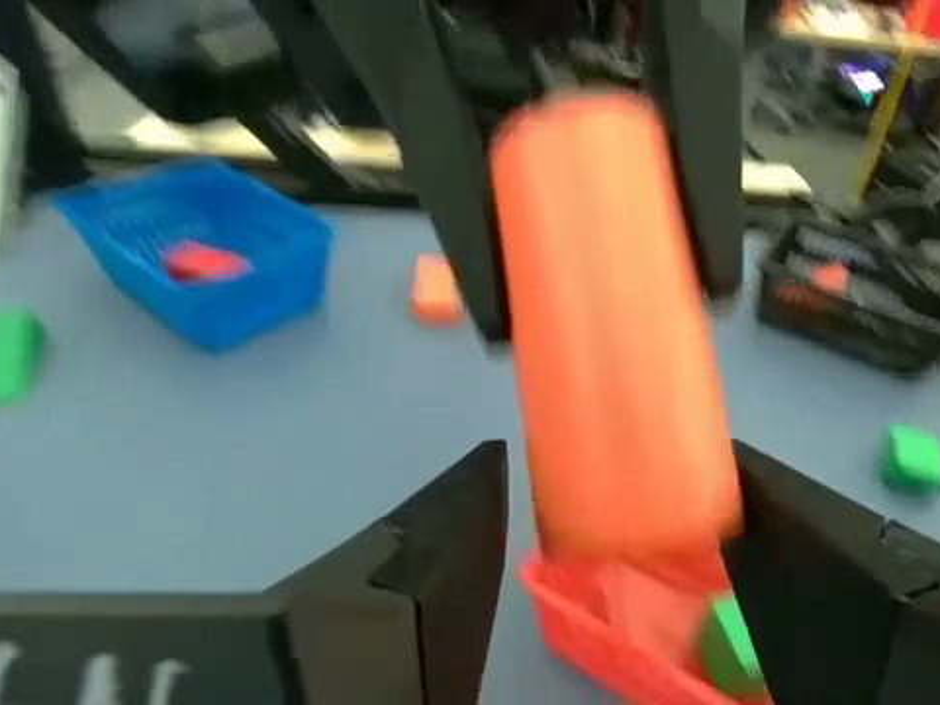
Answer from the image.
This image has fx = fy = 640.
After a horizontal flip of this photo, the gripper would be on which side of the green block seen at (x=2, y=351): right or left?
left
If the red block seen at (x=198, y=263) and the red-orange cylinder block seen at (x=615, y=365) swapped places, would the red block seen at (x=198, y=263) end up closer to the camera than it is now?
yes
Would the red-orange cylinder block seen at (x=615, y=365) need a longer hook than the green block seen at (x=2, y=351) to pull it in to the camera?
no
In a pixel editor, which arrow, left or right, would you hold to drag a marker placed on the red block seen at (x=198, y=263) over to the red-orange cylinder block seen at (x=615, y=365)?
right
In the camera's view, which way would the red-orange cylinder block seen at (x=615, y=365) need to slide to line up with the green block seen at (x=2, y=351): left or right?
left
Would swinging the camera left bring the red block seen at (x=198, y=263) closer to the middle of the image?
yes
